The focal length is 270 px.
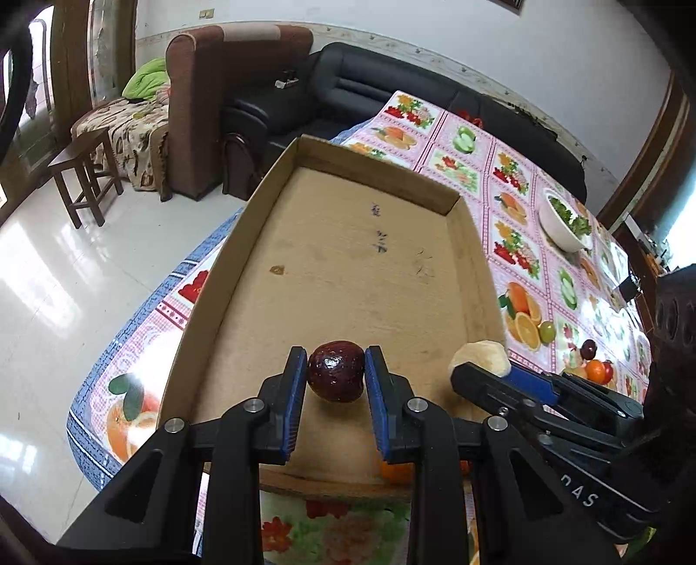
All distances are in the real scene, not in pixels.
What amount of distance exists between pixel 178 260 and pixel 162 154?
0.583 metres

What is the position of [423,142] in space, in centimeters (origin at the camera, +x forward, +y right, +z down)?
(42.7, 16.3, -26.4)

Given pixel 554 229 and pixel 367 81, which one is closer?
pixel 554 229

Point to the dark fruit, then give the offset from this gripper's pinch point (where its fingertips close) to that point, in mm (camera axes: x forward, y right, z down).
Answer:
(334, 370), offset (-16, 0, 3)

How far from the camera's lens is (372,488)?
11.7cm

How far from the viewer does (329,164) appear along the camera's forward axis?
11.16 inches

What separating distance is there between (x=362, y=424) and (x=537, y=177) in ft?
2.055

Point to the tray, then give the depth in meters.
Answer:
(348, 260), 0.222 meters

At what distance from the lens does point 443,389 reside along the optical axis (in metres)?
0.177

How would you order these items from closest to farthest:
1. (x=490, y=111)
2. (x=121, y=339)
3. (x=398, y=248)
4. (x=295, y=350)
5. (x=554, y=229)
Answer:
(x=295, y=350) < (x=121, y=339) < (x=398, y=248) < (x=554, y=229) < (x=490, y=111)

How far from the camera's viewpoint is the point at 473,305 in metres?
0.214

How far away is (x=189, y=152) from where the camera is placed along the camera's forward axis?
103.6 cm

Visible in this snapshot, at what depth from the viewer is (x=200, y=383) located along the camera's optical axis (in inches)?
5.41

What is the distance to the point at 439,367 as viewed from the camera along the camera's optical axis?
0.612 feet

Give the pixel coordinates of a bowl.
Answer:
[564, 226]

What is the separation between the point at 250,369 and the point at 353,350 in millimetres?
73

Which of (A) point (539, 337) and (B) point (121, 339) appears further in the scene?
(A) point (539, 337)

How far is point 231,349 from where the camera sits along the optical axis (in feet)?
0.520

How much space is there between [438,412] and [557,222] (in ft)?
1.528

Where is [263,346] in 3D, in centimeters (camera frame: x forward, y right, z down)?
(16.5, -4.6, 3.9)
